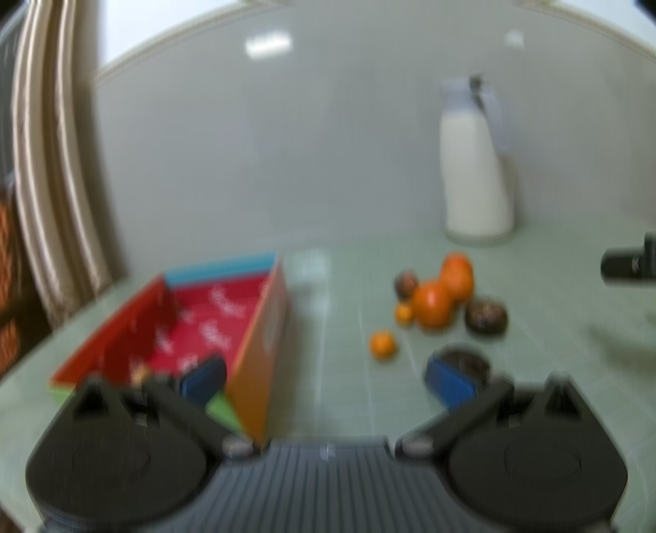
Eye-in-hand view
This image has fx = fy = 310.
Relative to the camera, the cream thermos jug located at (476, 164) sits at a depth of 404 millimeters.
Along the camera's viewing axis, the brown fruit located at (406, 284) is 310 millimeters out.
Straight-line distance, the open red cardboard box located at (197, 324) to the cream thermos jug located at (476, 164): 451 millimeters.
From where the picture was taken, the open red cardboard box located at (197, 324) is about 345 millimeters away.
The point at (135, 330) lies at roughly 291 millimeters from the camera.
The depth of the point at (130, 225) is 619 millimeters.
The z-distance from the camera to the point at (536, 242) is 413 millimeters.
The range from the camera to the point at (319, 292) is 385 millimeters.
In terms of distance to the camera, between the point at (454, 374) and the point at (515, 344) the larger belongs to the point at (515, 344).
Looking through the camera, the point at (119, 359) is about 254 millimeters away.
